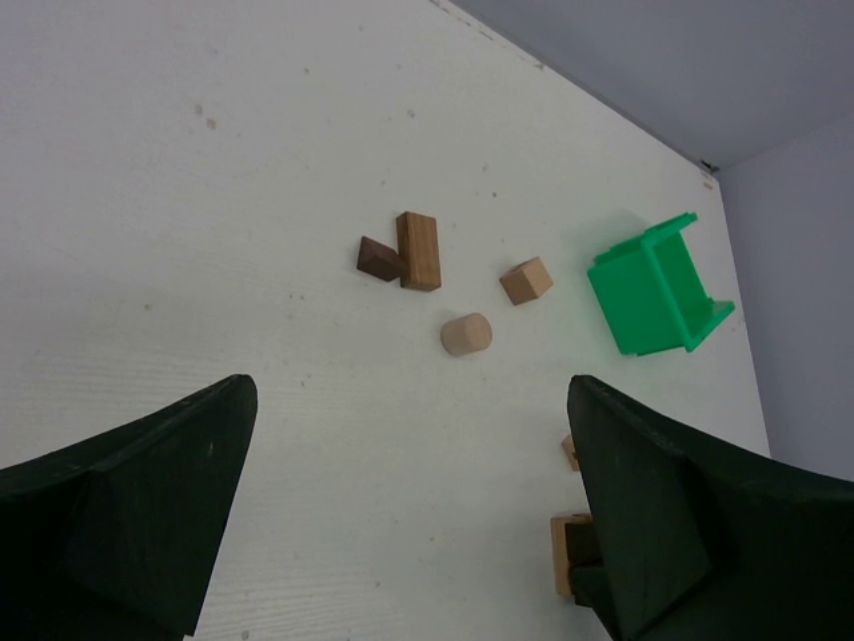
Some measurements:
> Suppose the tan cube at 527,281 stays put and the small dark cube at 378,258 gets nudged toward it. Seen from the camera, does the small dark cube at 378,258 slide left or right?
right
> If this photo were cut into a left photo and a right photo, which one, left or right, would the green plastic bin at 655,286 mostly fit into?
right
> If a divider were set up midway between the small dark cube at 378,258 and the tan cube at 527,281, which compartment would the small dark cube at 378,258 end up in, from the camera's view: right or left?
left
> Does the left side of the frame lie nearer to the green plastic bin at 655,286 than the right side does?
no
